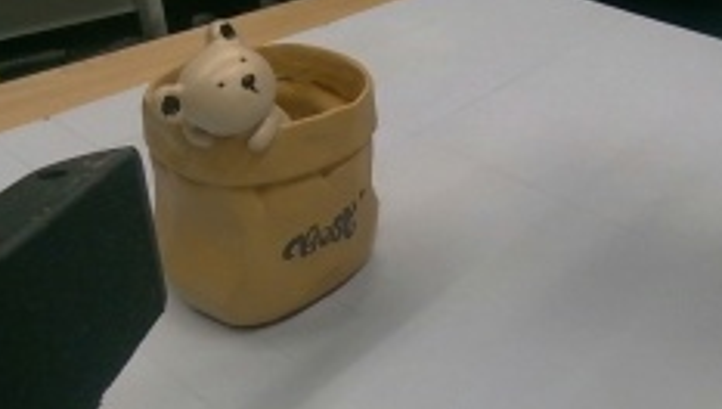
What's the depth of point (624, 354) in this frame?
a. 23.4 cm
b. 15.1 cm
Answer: a
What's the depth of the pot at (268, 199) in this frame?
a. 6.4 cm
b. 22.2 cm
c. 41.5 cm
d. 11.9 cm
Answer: b
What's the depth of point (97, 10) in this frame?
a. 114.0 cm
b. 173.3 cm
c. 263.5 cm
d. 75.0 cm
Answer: b
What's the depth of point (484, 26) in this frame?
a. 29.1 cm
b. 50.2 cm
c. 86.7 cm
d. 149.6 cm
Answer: b
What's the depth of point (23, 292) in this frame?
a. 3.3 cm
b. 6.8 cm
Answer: b
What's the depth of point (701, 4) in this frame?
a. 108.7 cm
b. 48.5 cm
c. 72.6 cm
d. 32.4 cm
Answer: a
